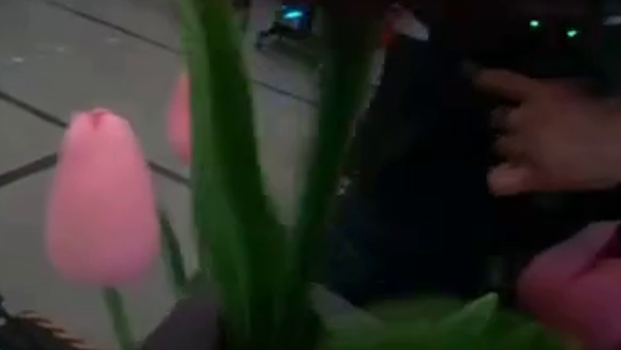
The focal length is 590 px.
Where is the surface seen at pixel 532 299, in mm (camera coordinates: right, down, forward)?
(79, 45, 226)

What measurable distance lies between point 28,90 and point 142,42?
1.37 metres

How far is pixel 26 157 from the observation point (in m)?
2.31

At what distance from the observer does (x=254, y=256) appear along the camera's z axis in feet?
0.29

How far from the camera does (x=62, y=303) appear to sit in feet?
5.46

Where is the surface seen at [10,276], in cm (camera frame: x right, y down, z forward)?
(-92.6, 31.0, 168.3)

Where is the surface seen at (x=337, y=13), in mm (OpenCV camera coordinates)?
(3, -21, 82)

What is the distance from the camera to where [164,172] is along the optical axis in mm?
2592

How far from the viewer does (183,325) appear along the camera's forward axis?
8.1 centimetres

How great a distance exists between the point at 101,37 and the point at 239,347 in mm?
4262

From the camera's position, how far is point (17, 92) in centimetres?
282.3

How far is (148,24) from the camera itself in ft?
15.04

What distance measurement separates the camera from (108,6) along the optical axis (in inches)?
186.05

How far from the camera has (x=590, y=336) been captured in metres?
0.21

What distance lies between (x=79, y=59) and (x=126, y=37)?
2.306 ft

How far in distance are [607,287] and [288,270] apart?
0.16 metres
